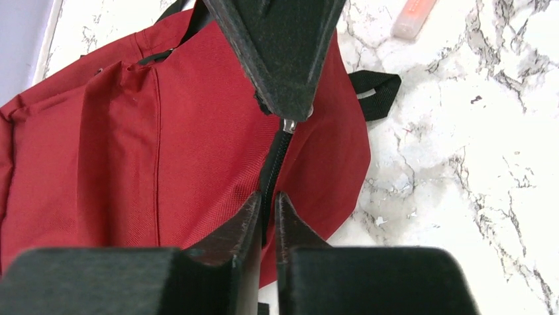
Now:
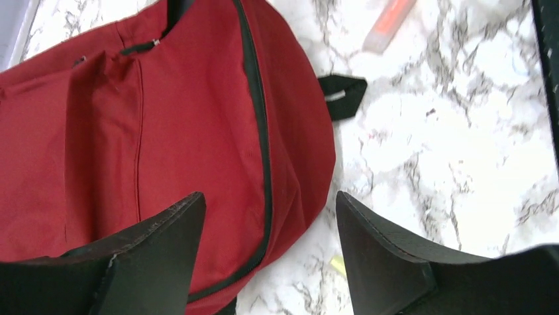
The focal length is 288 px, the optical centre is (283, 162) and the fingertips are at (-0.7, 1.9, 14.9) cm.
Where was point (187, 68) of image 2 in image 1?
[205, 74]
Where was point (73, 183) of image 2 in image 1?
[86, 198]
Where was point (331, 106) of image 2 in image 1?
[363, 104]
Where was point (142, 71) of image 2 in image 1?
[158, 80]
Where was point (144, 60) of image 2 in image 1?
[161, 68]
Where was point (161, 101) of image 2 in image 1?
[179, 109]
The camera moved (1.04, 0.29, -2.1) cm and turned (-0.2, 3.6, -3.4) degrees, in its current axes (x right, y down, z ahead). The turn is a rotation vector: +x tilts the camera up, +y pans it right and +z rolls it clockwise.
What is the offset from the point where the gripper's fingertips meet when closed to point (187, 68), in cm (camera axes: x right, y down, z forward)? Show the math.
In image 1: (205, 74)
Lens distortion: small
Without the rotation = (205, 74) rotated by (0.2, -3.6, 3.4) degrees = (191, 66)
Disparity in x = 191 - 187 = 4 px, too small to triangulate
Depth by eye ≈ 28.3 cm
Right of the camera ≈ -9.6 cm
Down from the camera ≈ -9.3 cm
Offset = (right, down, depth) - fingertips = (-9.6, -9.3, 28.3) - (-0.7, 1.9, 14.9) = (-8.9, -11.2, 13.4) cm
Would closing now pinch that exact spot? no
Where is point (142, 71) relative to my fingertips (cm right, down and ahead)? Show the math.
In image 1: (158, 80)
Lens distortion: small
Without the rotation = (158, 80) rotated by (0.2, -3.6, 3.4) degrees = (141, 68)
Disparity in y = 68 - 71 = -3 px, too small to triangulate
Depth by eye ≈ 30.8 cm
Right of the camera ≈ -15.3 cm
Down from the camera ≈ -9.8 cm
Offset = (right, down, depth) - fingertips = (-15.3, -9.8, 30.8) - (-0.7, 1.9, 14.9) = (-14.6, -11.7, 15.9) cm
Would closing now pinch that exact spot? no
